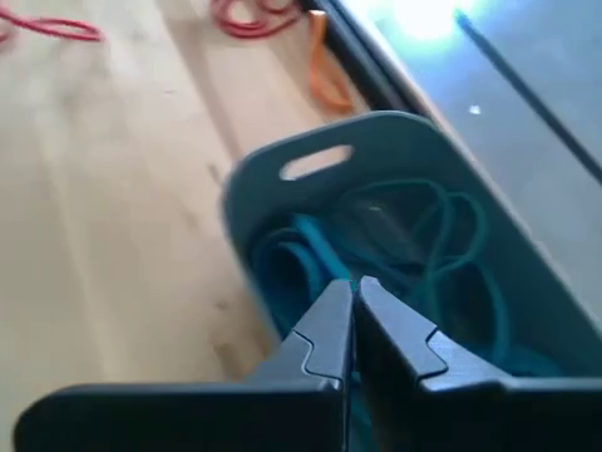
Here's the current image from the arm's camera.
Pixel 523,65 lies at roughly 170.2 cm from the camera.
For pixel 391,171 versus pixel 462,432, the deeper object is pixel 391,171.
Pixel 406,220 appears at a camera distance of 20.7 cm.
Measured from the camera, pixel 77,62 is 24.5 cm away.
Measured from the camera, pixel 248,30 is 27.6 cm away.
